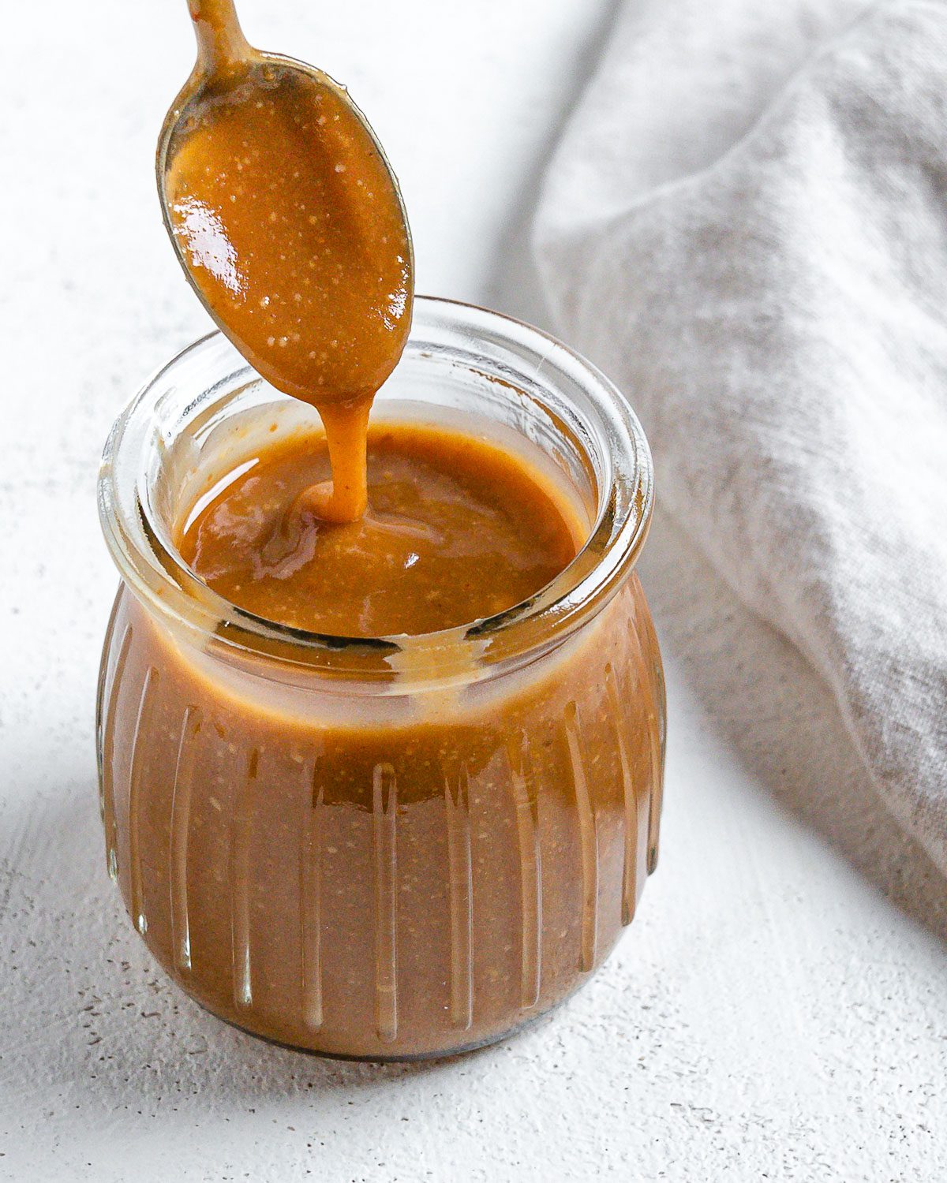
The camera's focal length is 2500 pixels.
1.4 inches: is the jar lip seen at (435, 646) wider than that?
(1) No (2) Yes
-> 2
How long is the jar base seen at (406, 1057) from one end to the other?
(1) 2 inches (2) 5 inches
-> 1
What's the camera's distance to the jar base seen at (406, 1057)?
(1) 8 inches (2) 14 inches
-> 2
